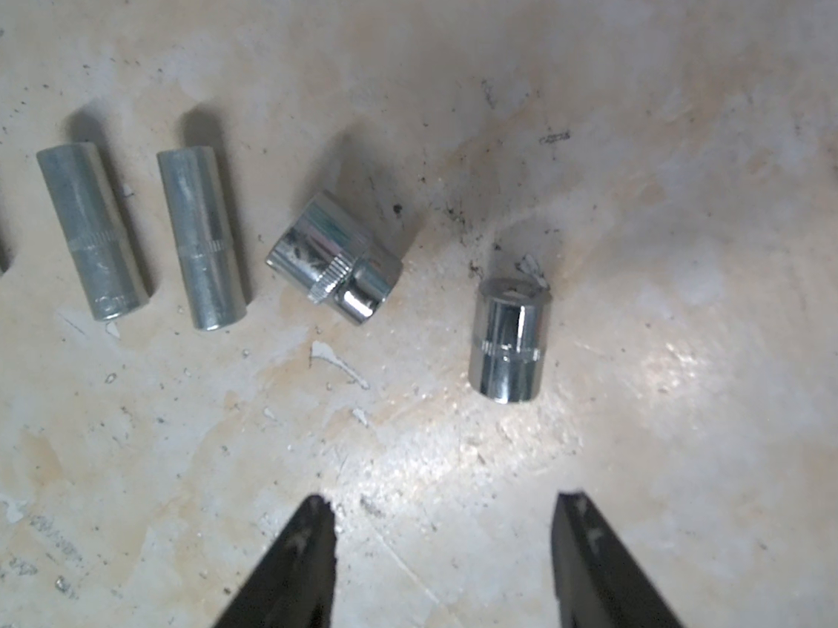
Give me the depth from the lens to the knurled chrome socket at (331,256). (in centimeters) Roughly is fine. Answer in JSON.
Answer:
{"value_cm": 12}
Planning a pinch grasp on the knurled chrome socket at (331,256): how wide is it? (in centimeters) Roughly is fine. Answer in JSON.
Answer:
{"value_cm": 3}
